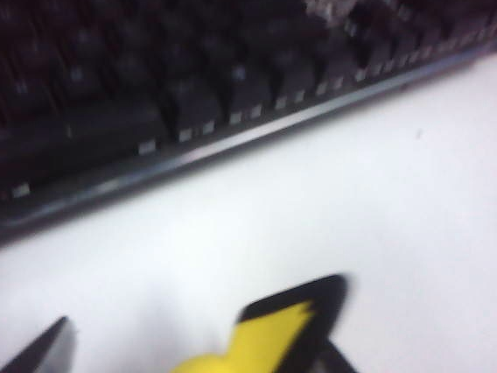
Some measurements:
Q: Can you see if the keyboard seen at x=155, y=85 is left of the fingertips?
(1) No
(2) Yes
A: 2
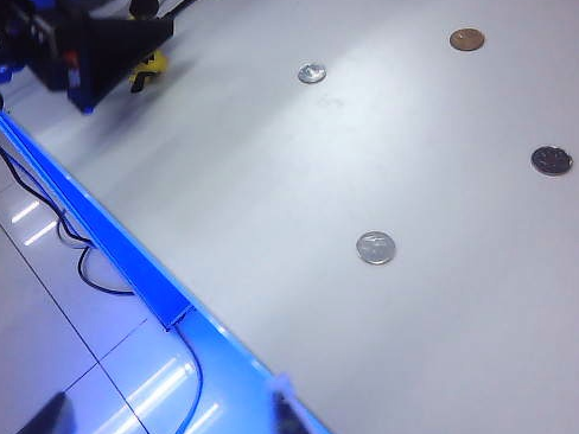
Q: Can you see if the brown coin seen at x=468, y=39 is left of the fingertips?
(1) No
(2) Yes
A: 1
